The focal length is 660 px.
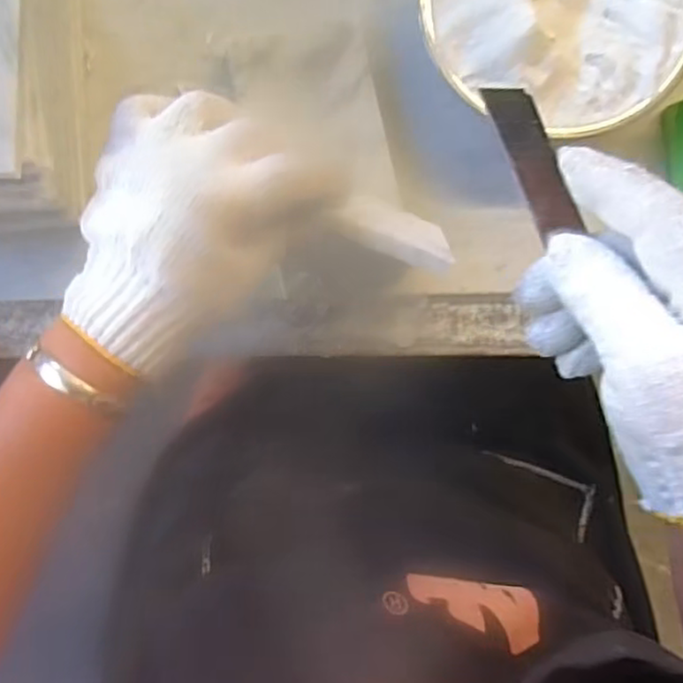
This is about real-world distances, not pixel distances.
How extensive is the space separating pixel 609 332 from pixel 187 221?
0.579 feet

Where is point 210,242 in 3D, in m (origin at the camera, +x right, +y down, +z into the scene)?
(-0.056, -0.041, 0.272)

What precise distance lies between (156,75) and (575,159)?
0.791ft

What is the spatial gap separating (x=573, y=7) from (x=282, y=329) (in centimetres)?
23.4

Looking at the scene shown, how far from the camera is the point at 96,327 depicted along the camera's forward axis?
27.8 cm

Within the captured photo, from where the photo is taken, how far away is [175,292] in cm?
27.8

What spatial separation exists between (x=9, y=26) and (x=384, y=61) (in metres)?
0.206

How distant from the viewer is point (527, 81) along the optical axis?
1.225 ft

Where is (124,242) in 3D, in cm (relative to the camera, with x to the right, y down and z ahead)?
(-9.3, -4.2, 27.2)

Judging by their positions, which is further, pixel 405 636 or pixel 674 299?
pixel 674 299

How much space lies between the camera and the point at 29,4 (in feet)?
0.934

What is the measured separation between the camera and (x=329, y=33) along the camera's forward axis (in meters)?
0.392

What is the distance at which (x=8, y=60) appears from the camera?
10.30 inches

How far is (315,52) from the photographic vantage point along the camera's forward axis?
390 millimetres

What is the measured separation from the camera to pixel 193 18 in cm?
39.4

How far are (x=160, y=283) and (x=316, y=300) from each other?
5.81 inches

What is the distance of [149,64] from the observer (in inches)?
15.30

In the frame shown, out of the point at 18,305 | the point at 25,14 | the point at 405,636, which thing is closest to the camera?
the point at 405,636

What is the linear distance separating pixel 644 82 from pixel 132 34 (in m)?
0.287

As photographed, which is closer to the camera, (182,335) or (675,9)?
(182,335)

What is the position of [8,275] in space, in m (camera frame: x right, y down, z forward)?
(-0.203, -0.041, 0.377)

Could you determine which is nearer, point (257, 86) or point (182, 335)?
point (182, 335)

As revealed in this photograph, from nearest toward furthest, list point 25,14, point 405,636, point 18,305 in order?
point 405,636
point 25,14
point 18,305
